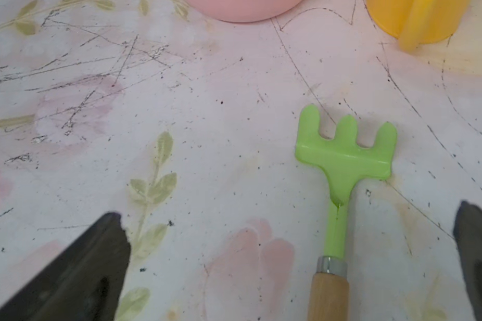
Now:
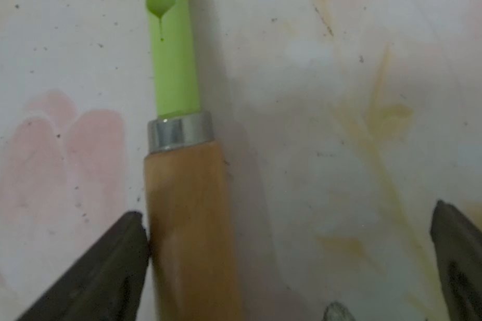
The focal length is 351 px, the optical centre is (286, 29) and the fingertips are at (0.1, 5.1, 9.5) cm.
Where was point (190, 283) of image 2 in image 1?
out of view
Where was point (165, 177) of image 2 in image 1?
[324, 288]
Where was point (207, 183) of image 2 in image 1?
[342, 301]
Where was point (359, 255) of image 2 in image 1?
out of view
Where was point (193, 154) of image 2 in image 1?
[340, 282]
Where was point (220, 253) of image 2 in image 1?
out of view
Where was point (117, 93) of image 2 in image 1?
[295, 235]
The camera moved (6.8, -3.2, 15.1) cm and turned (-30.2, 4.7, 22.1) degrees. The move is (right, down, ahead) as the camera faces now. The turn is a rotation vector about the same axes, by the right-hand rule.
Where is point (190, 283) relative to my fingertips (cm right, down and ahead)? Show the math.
Match in image 1: out of view, so can't triangulate
Depth ≈ 9.3 cm
Right of the camera ≈ -2.5 cm
Down from the camera ≈ 6.3 cm
From the fingertips = (right, down, depth) − fingertips = (-2.5, 6.3, 9.3) − (0.1, 5.1, 9.5) = (-2.6, 1.2, -0.2) cm
Between the fingers? maybe
